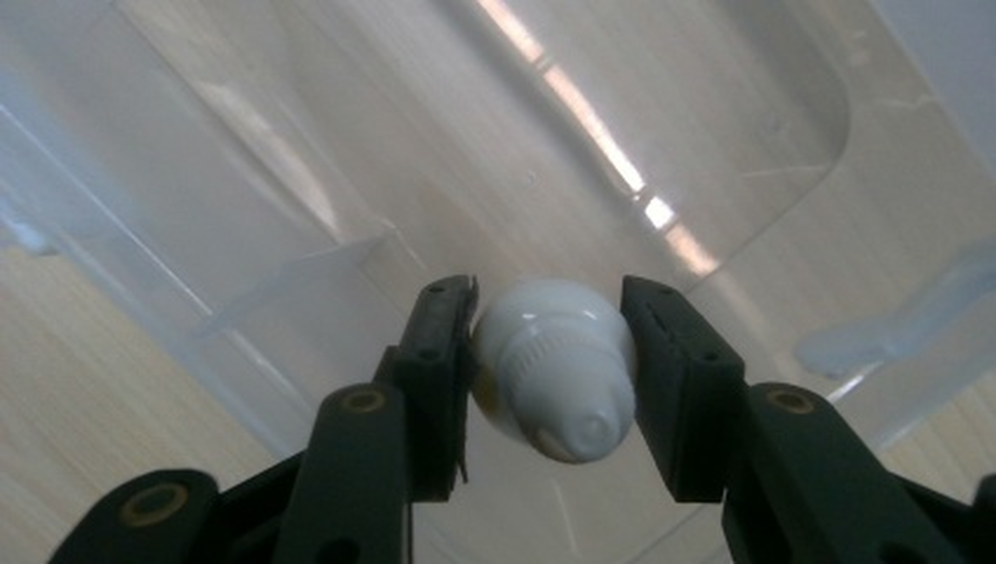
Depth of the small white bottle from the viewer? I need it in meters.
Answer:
0.079
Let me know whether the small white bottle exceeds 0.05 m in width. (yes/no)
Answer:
No.
